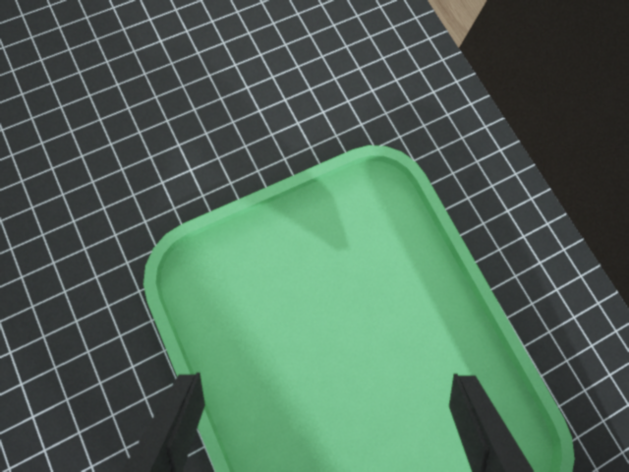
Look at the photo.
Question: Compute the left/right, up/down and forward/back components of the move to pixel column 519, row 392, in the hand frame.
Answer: 0.100 metres right, 0.041 metres down and 0.042 metres forward.

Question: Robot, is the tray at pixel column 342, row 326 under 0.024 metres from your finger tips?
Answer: No.

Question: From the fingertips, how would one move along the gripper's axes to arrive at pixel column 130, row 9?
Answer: 0.121 metres left, 0.143 metres up and 0.164 metres forward.

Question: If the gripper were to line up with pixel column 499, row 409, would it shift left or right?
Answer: Right.

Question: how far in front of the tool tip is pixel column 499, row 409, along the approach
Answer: 0.037 metres.

